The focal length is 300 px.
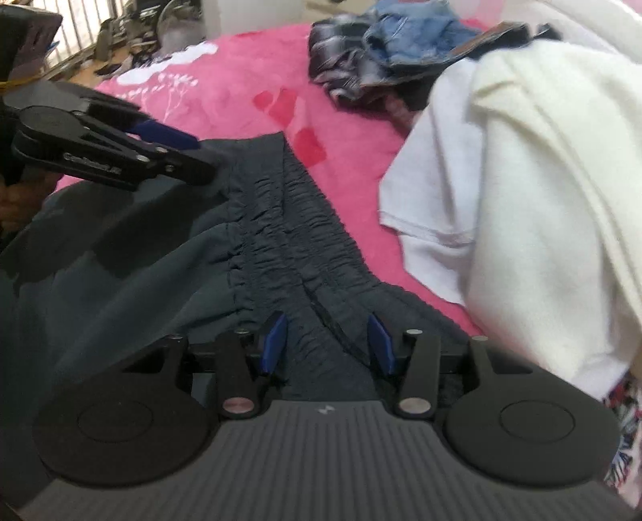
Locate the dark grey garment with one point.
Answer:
[133, 281]

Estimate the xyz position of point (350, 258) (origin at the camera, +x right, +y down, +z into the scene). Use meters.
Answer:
(0.013, 0.000, 0.169)

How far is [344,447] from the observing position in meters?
0.047

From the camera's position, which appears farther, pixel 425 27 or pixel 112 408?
pixel 425 27

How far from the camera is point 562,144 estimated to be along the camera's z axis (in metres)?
0.123

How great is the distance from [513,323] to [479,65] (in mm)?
174

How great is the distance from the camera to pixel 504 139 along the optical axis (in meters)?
0.135

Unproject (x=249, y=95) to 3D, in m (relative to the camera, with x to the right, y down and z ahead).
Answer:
(-0.102, -0.218, 0.346)

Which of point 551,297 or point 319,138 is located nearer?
point 551,297

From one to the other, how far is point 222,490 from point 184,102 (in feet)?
1.442

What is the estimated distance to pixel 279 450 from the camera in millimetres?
46

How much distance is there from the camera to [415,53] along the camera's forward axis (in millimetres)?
237

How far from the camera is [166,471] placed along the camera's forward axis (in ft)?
0.121

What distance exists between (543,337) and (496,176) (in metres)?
0.095

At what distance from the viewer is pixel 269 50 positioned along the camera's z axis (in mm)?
444

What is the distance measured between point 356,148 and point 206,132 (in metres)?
0.172

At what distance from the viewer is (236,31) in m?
1.127

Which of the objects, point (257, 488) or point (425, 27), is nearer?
point (257, 488)
